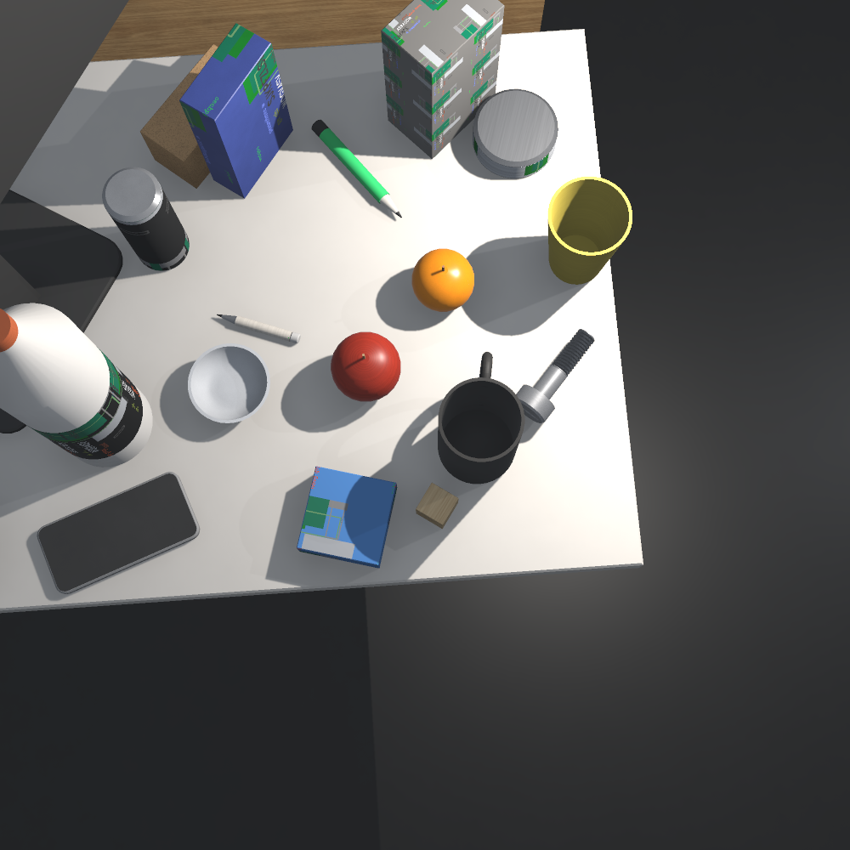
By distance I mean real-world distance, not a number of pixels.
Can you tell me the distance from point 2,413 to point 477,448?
45.9 centimetres

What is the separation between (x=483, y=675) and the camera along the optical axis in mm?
1934

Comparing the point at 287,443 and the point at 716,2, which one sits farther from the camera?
the point at 716,2

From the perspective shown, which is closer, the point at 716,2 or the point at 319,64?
the point at 319,64

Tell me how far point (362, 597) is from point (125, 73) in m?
1.010

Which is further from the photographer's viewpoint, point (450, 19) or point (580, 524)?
point (580, 524)

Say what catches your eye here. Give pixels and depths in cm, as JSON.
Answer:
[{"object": "box", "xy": [238, 110], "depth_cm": 106.1}, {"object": "pen", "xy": [263, 328], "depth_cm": 115.1}]

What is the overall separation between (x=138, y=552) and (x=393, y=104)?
0.502 metres

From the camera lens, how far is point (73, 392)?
3.012 ft

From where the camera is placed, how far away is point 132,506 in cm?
111.5

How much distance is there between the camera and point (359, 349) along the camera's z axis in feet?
3.584

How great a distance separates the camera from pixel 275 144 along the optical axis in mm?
1185

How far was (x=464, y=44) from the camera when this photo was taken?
104.2 centimetres

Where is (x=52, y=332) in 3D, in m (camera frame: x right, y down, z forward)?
(-0.283, -0.070, 0.891)

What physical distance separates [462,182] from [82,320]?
404 millimetres

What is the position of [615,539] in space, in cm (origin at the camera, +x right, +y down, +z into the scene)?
(18.1, 10.8, 111.3)

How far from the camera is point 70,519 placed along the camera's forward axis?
1.112 meters

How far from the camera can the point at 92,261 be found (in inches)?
45.96
